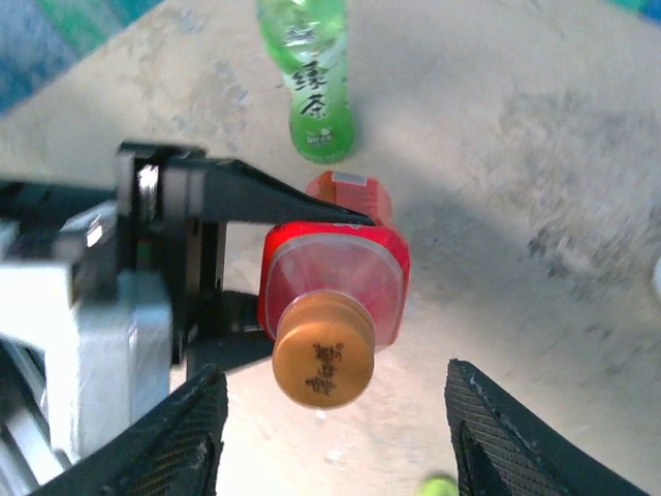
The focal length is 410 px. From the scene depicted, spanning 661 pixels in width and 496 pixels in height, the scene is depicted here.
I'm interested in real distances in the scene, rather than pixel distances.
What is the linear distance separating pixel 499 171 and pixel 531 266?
0.103 m

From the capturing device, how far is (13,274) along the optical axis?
0.093 meters

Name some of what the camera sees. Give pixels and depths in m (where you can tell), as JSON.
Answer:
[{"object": "yellow-green cap", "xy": [439, 484]}, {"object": "green bottle", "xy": [307, 82], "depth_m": 0.327}]

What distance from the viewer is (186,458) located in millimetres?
74

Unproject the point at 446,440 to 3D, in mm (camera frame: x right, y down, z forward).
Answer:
(92, 155, 319)

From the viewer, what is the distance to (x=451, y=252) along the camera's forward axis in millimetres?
380

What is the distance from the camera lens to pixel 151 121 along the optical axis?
483 mm

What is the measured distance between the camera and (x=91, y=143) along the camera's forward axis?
0.480 m

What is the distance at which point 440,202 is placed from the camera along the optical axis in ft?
1.316

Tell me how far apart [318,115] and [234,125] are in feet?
0.475

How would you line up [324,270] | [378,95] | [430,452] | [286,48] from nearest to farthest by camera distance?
[324,270] → [286,48] → [430,452] → [378,95]

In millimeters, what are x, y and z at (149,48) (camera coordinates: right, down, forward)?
(-242, -263, 535)

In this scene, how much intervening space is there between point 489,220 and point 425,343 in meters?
0.135

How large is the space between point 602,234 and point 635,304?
0.067 meters

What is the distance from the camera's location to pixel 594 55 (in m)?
0.451

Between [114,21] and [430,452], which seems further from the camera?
[114,21]

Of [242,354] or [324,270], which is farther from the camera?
[242,354]

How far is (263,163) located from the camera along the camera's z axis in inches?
17.38
